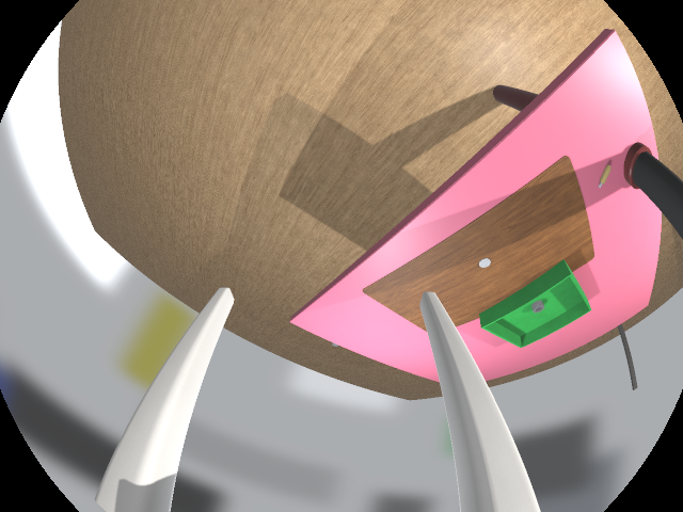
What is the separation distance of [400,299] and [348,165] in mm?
852

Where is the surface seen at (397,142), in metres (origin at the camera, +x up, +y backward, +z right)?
(0.555, -0.996, 0.274)

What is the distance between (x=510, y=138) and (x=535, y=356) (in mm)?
949

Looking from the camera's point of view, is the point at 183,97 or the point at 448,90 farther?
the point at 183,97

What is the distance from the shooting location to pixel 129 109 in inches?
39.06

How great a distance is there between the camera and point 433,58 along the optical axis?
65.4 centimetres

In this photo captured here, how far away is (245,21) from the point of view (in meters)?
0.619

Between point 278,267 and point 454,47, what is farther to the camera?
point 278,267

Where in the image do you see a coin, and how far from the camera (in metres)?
(485,262), 0.398 metres

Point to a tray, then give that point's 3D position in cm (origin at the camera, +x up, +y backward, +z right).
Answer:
(543,322), at (-20.6, -48.6, 62.4)

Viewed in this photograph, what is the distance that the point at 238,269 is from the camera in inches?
85.14

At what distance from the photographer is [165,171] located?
4.647 feet

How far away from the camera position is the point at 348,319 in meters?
0.683

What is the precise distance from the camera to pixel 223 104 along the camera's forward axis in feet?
3.220

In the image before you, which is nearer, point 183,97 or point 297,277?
point 183,97

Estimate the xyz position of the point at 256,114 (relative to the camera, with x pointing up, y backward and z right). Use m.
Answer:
(0.770, -1.017, -0.462)

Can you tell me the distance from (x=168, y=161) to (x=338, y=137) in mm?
1412

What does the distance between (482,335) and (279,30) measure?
1505mm

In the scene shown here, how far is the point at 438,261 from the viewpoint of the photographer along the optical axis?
0.431 m
